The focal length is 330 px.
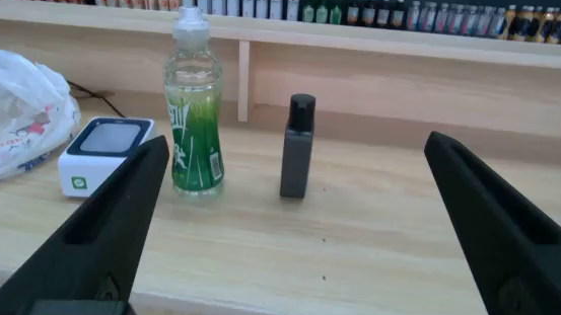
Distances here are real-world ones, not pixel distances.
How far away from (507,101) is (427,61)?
0.19 m

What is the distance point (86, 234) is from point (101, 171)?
37.2 cm

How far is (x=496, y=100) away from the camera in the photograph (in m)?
0.67

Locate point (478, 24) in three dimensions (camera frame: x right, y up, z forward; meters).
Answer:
(1.043, 0.702, 1.768)

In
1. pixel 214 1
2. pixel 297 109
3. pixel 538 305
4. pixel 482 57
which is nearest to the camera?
pixel 538 305

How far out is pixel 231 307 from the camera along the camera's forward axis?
32.0cm

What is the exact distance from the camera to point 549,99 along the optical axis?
0.66 meters

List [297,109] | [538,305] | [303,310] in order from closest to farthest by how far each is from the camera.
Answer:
[538,305]
[303,310]
[297,109]

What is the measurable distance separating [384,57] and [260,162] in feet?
1.11

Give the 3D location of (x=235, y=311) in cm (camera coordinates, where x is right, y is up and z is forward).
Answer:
(-4.3, -14.9, 31.8)

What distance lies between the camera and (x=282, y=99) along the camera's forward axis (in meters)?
0.74

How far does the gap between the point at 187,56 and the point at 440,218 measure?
381 millimetres

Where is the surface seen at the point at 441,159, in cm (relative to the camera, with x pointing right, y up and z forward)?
(5.6, -0.1, 11.6)

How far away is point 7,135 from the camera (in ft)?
1.84

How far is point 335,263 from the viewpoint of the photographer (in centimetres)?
37.2

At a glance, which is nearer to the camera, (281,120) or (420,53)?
(420,53)

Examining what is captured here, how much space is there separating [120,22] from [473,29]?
5.985 feet

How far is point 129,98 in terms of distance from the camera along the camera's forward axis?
73.0cm

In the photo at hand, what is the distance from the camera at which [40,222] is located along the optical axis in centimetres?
39.0

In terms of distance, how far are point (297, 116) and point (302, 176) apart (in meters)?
0.08

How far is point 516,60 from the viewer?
550 mm

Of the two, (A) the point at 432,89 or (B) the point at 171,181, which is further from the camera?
(A) the point at 432,89
